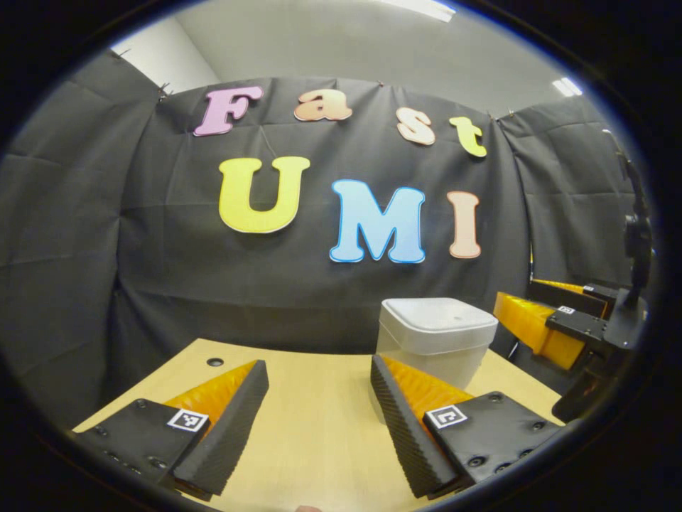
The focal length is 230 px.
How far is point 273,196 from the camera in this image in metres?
0.753

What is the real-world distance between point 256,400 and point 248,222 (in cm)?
72.7

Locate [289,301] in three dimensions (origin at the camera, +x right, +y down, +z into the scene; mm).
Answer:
(-177, 181, 761)

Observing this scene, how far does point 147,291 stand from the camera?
67.5 cm

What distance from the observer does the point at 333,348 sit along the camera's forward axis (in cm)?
78.9

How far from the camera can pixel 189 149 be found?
693 mm

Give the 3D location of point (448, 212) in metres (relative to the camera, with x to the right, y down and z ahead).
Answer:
(0.434, -0.195, 0.825)

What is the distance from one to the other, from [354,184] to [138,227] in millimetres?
900

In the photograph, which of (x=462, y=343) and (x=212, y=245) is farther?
(x=212, y=245)

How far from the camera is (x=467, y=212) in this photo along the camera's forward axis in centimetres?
82.3

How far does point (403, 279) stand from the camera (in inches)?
31.96

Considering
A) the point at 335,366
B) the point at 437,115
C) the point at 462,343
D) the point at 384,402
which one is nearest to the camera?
the point at 384,402

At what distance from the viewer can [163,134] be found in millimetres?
664

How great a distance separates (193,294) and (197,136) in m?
0.750

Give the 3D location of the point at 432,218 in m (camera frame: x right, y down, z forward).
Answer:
(0.356, -0.162, 0.815)

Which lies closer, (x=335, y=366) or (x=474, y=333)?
(x=474, y=333)

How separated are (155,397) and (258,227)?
694 millimetres

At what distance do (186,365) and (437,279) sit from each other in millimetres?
958

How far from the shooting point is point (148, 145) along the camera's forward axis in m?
0.653

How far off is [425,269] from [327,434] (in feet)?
2.273

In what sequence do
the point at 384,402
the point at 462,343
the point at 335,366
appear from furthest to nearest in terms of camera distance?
the point at 335,366 > the point at 462,343 > the point at 384,402

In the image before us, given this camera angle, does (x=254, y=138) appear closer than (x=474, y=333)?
No

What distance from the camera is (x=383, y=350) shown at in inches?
18.73
